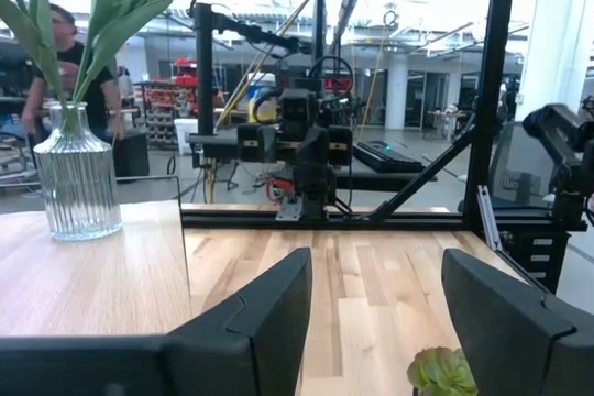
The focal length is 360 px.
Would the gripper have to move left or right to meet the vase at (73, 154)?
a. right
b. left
b.
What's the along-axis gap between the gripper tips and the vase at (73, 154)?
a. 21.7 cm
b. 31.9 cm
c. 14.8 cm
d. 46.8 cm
a.
